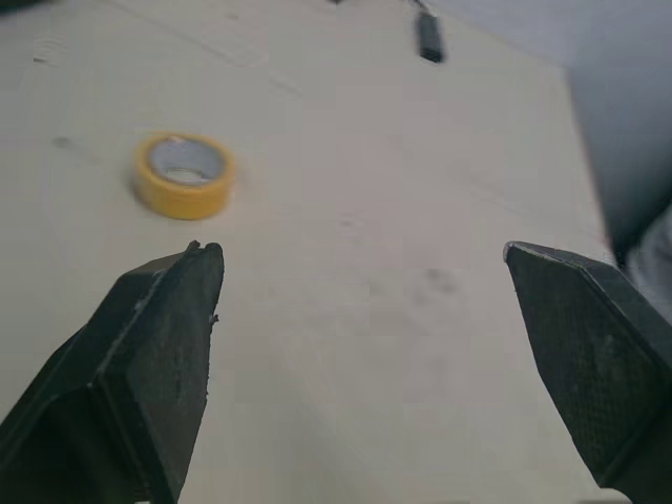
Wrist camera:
Q: narrower than 3 cm, the tape roll? Answer yes or no.
A: No.
Q: In this picture, how far from the camera is the tape roll? Report lengths in cm. Leave out the unit.
A: 22.4
